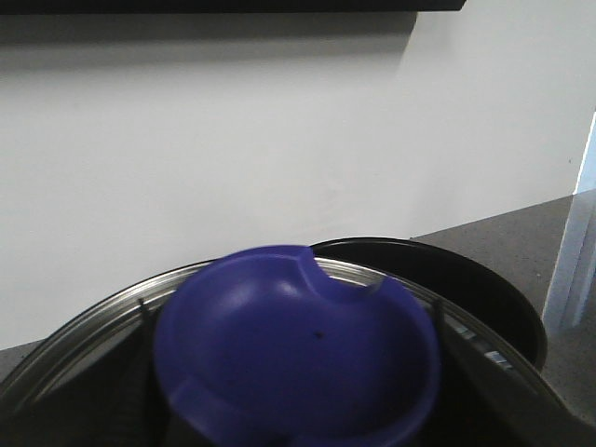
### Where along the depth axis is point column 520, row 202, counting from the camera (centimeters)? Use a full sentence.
Along the camera's viewing axis, point column 520, row 202 is 70.6 cm out.

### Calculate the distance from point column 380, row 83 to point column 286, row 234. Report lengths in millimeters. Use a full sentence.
The distance separating point column 380, row 83 and point column 286, row 234 is roughly 203 mm.

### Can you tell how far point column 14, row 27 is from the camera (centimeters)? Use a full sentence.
The distance from the camera to point column 14, row 27 is 35.7 cm.

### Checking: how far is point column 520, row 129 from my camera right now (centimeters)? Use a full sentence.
The camera is separated from point column 520, row 129 by 64.5 cm.

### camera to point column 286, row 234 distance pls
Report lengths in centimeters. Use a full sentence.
The camera sees point column 286, row 234 at a depth of 54.0 cm.

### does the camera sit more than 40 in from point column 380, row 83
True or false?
false

